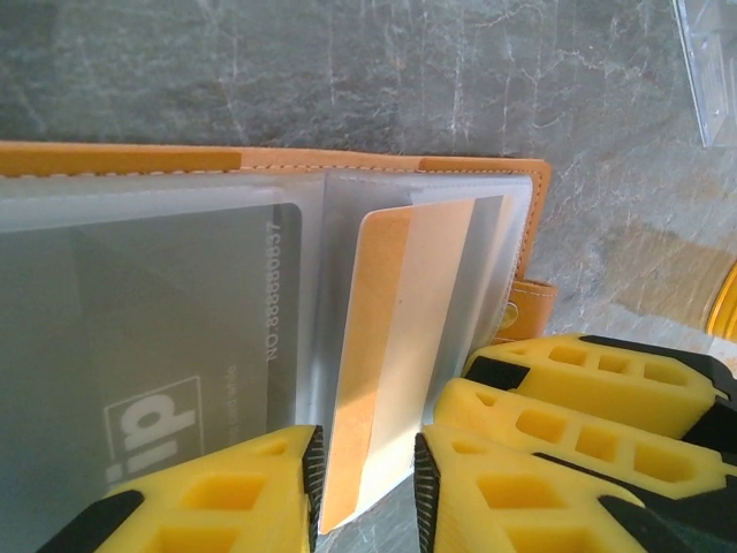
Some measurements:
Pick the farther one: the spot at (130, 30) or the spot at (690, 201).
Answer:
the spot at (690, 201)
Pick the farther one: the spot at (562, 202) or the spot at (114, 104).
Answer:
the spot at (562, 202)
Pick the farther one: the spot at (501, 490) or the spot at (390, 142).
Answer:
the spot at (390, 142)
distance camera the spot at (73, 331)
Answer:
Roughly 6.2 cm.
